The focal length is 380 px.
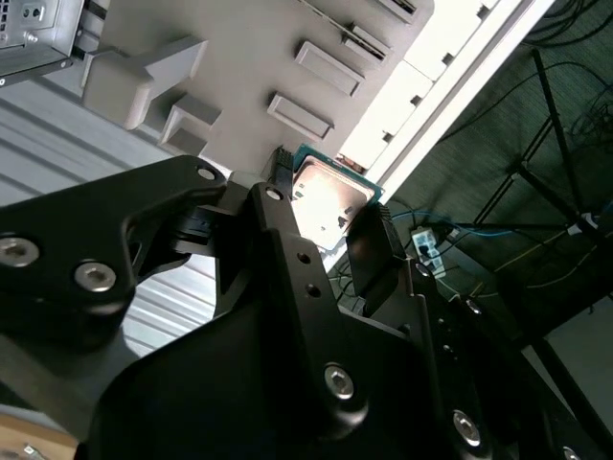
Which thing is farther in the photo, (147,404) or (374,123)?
(374,123)

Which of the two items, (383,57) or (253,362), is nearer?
(253,362)

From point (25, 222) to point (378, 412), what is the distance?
71mm

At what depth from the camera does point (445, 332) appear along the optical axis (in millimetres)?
94

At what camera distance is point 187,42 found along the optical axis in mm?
279

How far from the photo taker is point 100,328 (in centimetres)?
6.1

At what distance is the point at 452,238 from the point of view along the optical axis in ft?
4.421

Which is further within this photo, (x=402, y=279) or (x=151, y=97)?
(x=151, y=97)

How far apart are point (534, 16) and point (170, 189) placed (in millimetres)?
332

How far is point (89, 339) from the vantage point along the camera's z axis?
0.061 meters

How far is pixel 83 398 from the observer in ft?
0.185

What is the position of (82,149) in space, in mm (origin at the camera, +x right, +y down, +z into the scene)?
(-215, -76, 363)

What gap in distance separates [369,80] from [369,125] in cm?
4.2

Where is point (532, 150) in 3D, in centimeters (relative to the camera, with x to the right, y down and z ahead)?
(72.4, -24.6, 120.1)

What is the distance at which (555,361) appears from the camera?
45.13 inches

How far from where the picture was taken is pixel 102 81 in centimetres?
18.8

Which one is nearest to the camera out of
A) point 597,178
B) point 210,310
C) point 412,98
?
point 412,98

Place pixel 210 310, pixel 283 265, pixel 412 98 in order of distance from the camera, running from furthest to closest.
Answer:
pixel 210 310 > pixel 412 98 > pixel 283 265

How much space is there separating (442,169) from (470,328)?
1.253 m

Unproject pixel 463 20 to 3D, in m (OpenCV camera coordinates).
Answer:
(0.126, -0.166, 0.300)

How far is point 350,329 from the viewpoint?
86 millimetres

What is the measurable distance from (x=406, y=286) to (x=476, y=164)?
1289mm

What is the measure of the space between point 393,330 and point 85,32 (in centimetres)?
34.7
